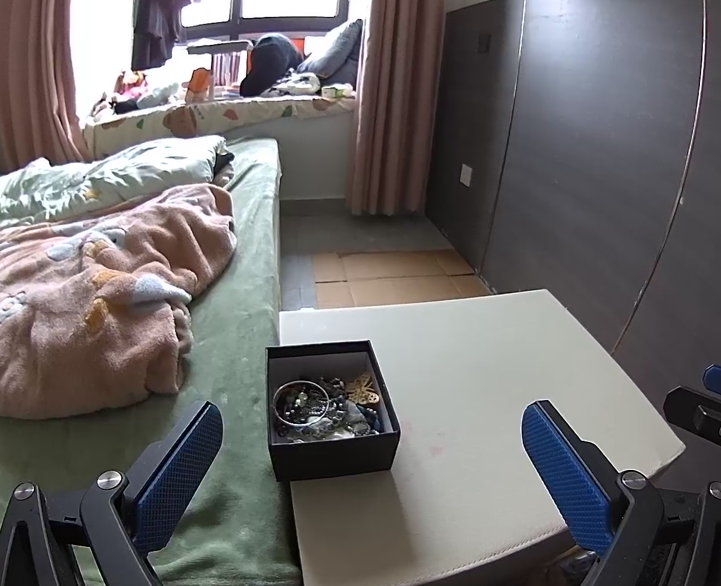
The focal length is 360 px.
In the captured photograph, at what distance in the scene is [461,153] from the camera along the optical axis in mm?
1519

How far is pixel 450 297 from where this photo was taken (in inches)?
52.57

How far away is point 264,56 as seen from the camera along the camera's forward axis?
5.447 ft

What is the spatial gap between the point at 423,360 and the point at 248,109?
163.7cm

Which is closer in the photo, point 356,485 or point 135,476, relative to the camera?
point 135,476

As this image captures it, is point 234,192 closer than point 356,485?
No

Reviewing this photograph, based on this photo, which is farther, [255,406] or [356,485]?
[255,406]

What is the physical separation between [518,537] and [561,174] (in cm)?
99.7

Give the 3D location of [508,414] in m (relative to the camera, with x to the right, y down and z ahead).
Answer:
(0.160, 0.131, 0.350)

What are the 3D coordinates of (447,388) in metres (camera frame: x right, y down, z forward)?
(0.097, 0.106, 0.381)

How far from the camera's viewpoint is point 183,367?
0.377 meters

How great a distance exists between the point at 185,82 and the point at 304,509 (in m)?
2.623

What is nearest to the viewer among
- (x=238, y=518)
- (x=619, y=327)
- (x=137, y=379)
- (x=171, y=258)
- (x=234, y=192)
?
(x=238, y=518)

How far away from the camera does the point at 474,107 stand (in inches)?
53.20

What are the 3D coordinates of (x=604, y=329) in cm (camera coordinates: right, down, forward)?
(64.4, 9.5, 78.9)

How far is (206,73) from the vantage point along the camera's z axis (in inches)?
58.18

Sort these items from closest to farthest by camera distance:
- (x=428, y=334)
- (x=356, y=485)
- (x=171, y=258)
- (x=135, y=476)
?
1. (x=135, y=476)
2. (x=356, y=485)
3. (x=428, y=334)
4. (x=171, y=258)

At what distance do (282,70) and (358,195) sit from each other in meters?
0.927

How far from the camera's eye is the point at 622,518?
5.1 cm

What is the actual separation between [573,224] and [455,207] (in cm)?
80.4

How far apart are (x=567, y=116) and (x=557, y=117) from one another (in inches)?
1.89

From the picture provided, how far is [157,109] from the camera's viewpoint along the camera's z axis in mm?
1480

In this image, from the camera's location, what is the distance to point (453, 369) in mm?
408
